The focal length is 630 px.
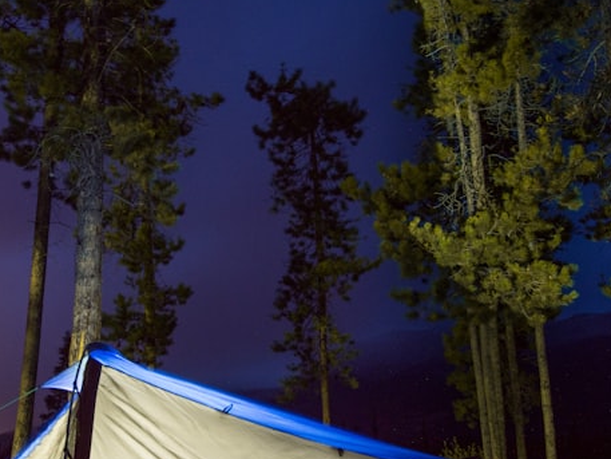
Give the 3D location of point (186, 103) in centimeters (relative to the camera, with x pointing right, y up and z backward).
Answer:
(-219, 225, -1135)

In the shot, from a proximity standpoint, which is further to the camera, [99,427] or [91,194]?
[91,194]

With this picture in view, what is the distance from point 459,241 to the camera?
45.8ft

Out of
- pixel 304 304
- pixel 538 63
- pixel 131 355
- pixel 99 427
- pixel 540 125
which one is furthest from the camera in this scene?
pixel 304 304

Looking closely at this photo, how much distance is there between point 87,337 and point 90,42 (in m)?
5.12

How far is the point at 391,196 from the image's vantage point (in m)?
17.1

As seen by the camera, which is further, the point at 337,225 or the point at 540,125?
the point at 337,225

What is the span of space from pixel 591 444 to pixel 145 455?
53687mm

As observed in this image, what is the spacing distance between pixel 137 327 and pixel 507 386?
12102 millimetres

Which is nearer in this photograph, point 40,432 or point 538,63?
point 40,432

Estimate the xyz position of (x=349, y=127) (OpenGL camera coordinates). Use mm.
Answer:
(1398, 3717, -24722)

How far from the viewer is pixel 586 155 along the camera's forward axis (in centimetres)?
1232

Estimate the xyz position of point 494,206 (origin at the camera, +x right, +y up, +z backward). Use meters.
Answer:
(3.59, 0.40, -13.83)

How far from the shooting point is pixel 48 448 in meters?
4.67

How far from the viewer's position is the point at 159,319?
19.8 metres

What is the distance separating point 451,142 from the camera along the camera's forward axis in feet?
52.0

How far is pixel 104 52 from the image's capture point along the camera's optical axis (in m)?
10.6

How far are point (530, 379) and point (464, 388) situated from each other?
7.10ft

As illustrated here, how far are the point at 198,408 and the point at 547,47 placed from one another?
26.0ft

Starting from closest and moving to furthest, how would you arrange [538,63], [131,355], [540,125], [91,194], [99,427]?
[99,427] < [91,194] < [538,63] < [540,125] < [131,355]

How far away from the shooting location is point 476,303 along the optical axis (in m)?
15.9

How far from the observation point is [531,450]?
189ft

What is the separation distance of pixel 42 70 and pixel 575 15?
809 centimetres
